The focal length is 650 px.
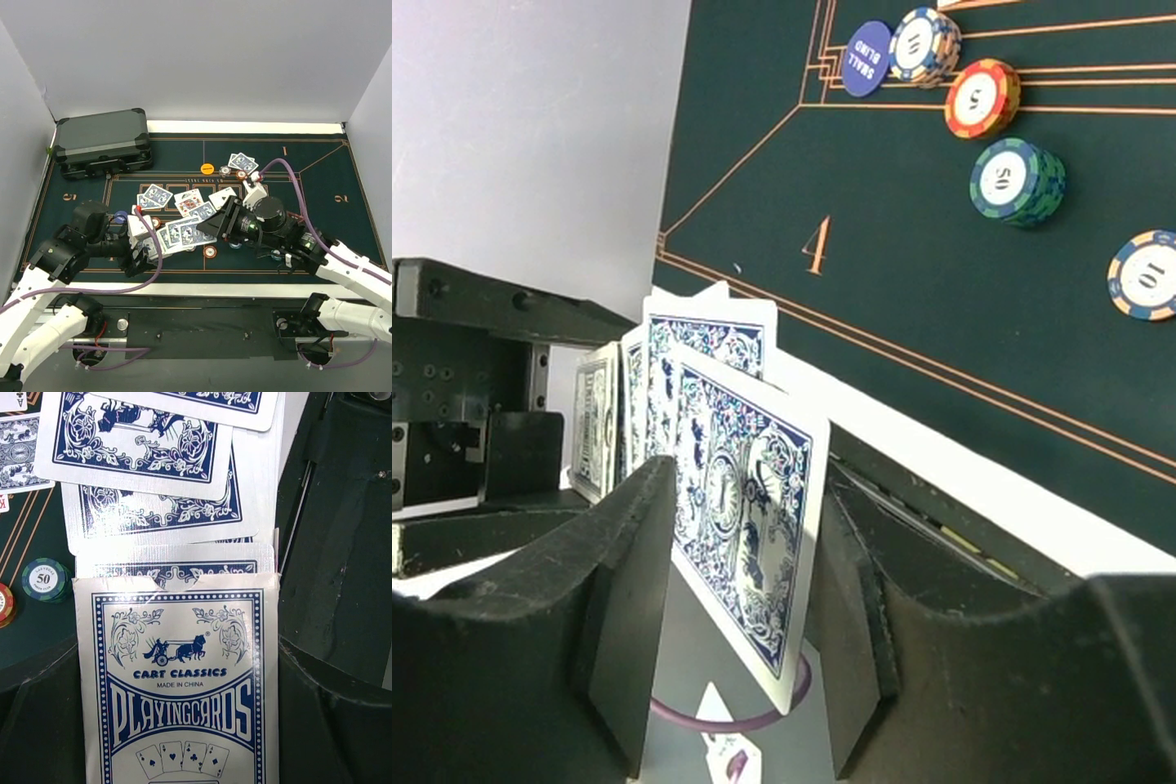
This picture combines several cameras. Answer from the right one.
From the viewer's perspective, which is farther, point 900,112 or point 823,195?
point 823,195

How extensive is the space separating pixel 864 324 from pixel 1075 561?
0.20 metres

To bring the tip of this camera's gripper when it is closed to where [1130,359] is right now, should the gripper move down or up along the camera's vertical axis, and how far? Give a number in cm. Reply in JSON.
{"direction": "up", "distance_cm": 3.3}

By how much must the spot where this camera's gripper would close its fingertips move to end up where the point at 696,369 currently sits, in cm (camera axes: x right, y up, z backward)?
(-1.4, 2.4, -2.9)

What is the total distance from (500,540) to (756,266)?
363 millimetres

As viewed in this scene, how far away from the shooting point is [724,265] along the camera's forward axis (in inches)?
23.51

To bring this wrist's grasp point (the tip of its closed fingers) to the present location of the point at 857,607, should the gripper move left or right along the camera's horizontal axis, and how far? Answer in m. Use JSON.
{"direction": "right", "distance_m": 0.020}

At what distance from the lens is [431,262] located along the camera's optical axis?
22.7cm

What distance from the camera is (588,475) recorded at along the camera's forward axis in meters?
0.27

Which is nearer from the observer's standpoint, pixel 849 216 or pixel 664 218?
pixel 849 216

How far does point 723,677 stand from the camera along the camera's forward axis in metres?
0.62

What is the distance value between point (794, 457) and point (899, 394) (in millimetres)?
308

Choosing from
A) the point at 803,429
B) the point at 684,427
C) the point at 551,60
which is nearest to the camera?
the point at 803,429

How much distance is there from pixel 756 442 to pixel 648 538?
1.75 inches

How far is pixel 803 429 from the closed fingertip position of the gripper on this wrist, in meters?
0.02

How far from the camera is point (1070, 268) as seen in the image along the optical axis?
0.34 meters

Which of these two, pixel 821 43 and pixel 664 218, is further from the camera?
pixel 664 218

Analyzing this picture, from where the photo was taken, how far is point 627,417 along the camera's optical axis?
8.93 inches

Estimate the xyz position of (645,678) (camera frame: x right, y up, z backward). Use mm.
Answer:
(-24, -50, -110)

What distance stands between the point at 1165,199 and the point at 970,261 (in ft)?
0.35

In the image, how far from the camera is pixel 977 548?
15.61 inches

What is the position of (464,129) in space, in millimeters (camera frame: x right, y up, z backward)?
(-304, 249, -592)

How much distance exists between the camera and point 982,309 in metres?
0.38

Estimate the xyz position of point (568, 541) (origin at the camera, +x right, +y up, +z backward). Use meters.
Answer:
(-0.031, -0.021, -0.091)

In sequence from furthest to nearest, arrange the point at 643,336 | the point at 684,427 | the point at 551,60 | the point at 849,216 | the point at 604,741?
the point at 551,60 > the point at 849,216 > the point at 643,336 > the point at 684,427 > the point at 604,741

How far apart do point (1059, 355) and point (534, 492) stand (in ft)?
0.89

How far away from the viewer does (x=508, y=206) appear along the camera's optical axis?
0.64m
